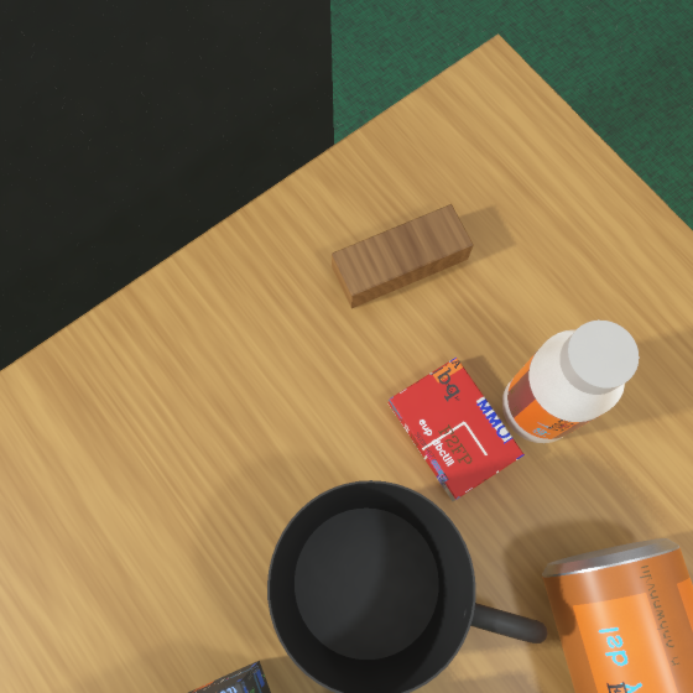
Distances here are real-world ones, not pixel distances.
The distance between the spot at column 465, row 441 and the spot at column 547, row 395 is 7.0 cm.
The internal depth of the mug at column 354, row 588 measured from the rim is 7.8 cm.
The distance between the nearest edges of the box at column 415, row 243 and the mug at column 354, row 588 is 11.2 cm.
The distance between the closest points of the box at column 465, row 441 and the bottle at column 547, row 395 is 0.6 cm.
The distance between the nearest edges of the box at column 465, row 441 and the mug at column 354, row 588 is 2.2 cm.
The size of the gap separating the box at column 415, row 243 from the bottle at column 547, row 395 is 7.5 cm.
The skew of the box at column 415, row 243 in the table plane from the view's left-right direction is 24°.
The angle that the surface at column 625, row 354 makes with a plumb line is 90°.
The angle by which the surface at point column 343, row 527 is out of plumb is 90°.
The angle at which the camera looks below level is 74°.
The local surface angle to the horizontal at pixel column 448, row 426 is 0°.
